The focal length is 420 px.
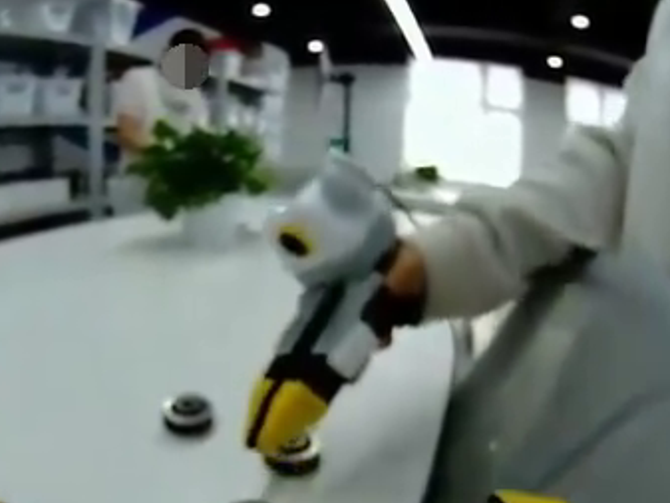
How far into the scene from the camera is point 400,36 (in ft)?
17.020

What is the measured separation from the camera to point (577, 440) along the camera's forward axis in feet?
0.626

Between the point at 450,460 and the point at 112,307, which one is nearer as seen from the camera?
the point at 450,460

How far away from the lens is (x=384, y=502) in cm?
25.4

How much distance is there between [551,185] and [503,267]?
0.090m

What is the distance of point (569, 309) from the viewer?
0.313 metres

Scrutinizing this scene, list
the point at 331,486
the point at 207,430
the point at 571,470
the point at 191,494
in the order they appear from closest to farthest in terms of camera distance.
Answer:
the point at 571,470 → the point at 191,494 → the point at 331,486 → the point at 207,430

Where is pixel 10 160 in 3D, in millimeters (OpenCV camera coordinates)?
(-2110, -709, 2186)

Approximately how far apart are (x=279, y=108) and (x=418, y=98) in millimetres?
1850

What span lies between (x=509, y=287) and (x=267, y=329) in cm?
31.4

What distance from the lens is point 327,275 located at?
0.295 meters

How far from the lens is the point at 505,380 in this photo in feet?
1.165

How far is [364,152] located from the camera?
18.327ft

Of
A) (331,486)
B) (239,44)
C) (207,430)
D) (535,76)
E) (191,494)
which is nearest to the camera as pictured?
(191,494)

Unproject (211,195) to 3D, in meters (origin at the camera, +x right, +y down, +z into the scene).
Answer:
(-0.272, -0.129, 0.917)

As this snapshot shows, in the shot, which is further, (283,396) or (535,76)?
(535,76)

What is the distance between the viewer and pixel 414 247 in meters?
0.311

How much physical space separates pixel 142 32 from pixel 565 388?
3.940 m

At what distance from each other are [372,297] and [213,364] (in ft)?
0.778

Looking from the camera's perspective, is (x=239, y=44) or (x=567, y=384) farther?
(x=239, y=44)

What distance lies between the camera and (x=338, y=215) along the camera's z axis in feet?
0.886

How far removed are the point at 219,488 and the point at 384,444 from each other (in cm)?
14.1

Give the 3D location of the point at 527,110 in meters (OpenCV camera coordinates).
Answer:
(2.549, -1.847, 4.867)
